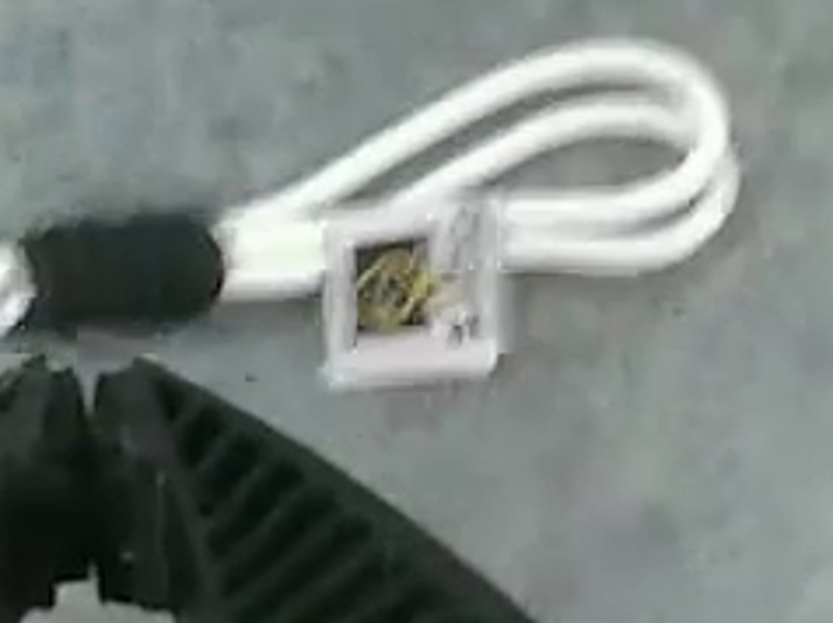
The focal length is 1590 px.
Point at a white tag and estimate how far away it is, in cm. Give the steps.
Location: (411, 274)
Endpoints: (325, 299), (503, 288)
Span in the image = sqrt((503 - 325)^2 + (299 - 288)^2) = 178 px
True span ≈ 3.0 cm
Distance = focal length * true span / span in the image = 1590 * 3.0 / 178 = 26.8 cm
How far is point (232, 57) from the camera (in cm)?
25.5
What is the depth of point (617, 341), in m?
0.261
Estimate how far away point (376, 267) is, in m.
0.252
